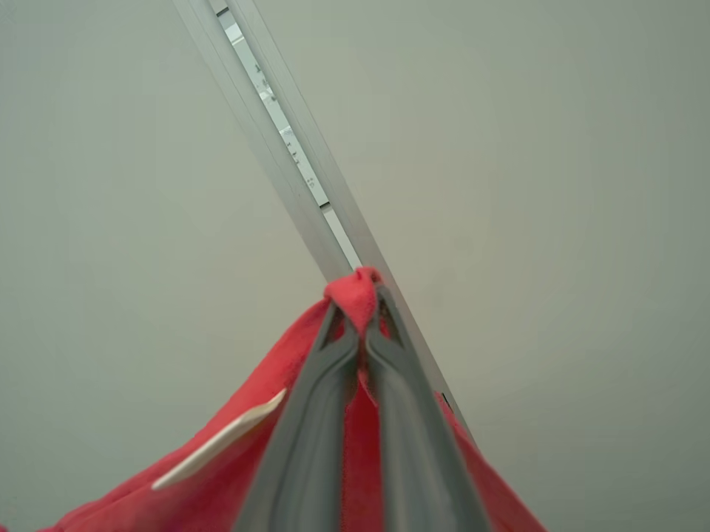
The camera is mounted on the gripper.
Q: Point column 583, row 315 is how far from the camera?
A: 46.3 cm.
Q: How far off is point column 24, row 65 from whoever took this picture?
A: 48.0 cm.
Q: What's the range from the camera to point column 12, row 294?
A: 56.0 cm.
